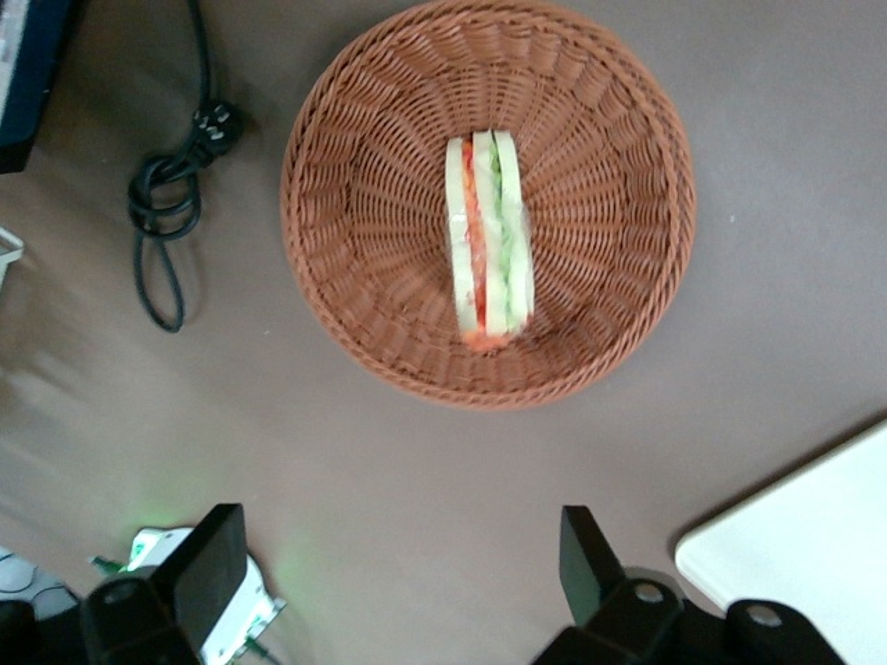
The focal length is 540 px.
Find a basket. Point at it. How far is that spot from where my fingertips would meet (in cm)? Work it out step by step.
Where the fingertips would meet: pixel (407, 512), depth: about 16.3 cm
Basket: pixel (347, 166), depth: about 41.5 cm
Forward = object depth - fingertip depth = 41.5 - 16.3 = 25.2 cm
Right of the fingertips: about -6.5 cm
Down from the fingertips: about -18.6 cm
Straight-line distance = sqrt(forward^2 + right^2 + down^2) = sqrt(25.2^2 + (-6.5)^2 + (-18.6)^2) = 32.0 cm
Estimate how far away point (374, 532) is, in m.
0.599
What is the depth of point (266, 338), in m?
0.512
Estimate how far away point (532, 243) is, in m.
0.412
